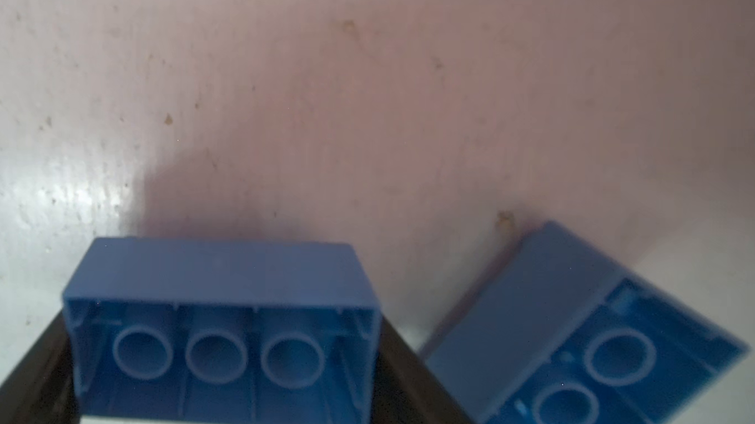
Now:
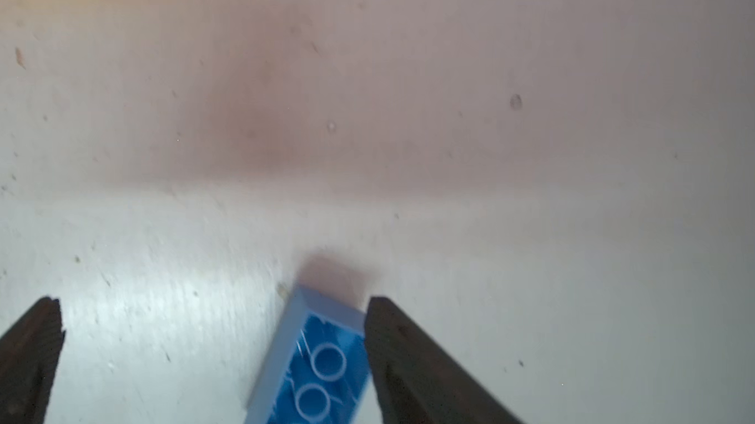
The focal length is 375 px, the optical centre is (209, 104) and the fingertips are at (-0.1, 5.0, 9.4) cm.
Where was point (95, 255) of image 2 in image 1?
[200, 117]
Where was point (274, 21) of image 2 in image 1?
out of view
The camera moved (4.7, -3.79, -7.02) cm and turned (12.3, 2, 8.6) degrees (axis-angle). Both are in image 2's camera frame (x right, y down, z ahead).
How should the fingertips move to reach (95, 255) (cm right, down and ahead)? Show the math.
Same point in image 1: (200, 117)
Lens distortion: small
With the camera's turn undone = (200, 117) rotated by (-12.3, -2, -8.6) degrees = (195, 202)
Shift in x = 195 - 95 = 100 px
Pixels from centre = 195 - 209 = -14 px
Depth = (focal length * move right - pixels from centre * move ahead) / shift = (375 * 4.7 - (-14) * (-7.02)) / 100 = (1762.5 - 98.28) / 100 = 1664.22 / 100 = 16.6 cm
Right of the camera ~ -5.0 cm
Down from the camera ~ 6.2 cm
Offset = (right, down, depth) - fingertips = (-5.0, 6.2, 16.6) - (-0.1, 5.0, 9.4) = (-4.9, 1.2, 7.2) cm
Would the fingertips close on that exact spot? no
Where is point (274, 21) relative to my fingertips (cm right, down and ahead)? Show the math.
Same point in image 1: out of view, so can't triangulate
Depth ~ 16.2 cm
Right of the camera ~ 2.8 cm
Down from the camera ~ -3.4 cm
Offset = (right, down, depth) - fingertips = (2.8, -3.4, 16.2) - (-0.1, 5.0, 9.4) = (2.9, -8.4, 6.8) cm
Would the fingertips close on that exact spot? no
